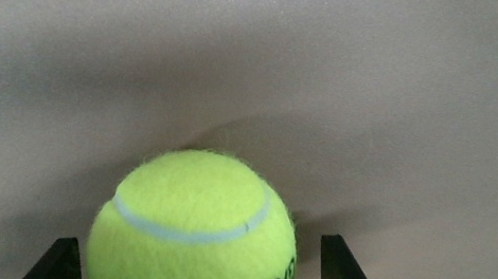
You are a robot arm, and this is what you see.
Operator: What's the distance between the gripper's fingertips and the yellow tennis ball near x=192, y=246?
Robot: around 2.2 inches
